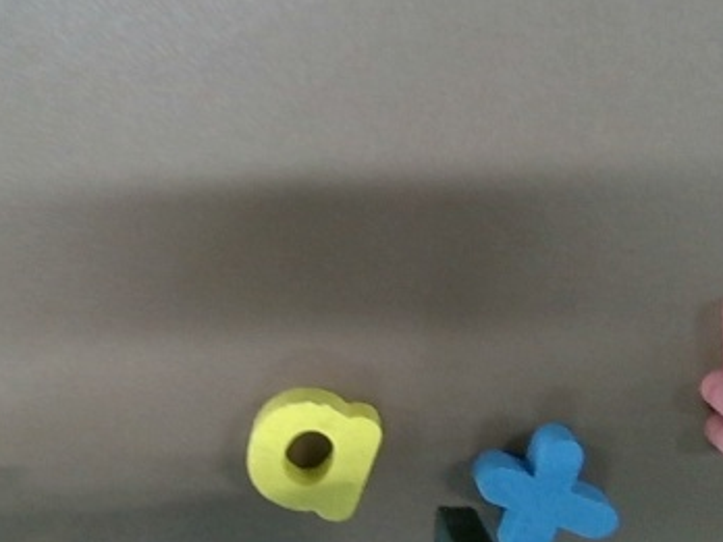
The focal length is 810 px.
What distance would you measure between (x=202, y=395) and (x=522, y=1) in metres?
0.102

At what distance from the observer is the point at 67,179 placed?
0.506ft

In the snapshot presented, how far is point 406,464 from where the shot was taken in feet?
0.579

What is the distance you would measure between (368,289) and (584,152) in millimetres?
51

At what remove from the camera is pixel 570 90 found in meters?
0.163

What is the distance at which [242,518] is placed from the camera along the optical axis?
17.5cm

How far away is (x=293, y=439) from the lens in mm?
172

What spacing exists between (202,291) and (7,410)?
0.049m

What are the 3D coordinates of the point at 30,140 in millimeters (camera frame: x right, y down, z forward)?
(-66, -26, 151)

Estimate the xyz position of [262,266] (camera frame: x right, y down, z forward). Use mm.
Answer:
(-20, -1, 163)

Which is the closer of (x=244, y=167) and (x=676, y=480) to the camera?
(x=244, y=167)

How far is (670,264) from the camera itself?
17.3 centimetres

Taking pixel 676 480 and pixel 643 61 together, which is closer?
pixel 643 61

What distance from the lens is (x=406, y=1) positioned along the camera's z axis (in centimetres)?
15.4

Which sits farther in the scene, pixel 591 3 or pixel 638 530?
pixel 638 530

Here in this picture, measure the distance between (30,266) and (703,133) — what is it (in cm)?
13.8

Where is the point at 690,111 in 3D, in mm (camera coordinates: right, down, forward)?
(64, -32, 167)

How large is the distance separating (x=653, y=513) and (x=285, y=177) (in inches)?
4.25

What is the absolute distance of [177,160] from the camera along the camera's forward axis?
0.156m

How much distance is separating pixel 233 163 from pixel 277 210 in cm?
1.3

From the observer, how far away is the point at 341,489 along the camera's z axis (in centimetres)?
16.9
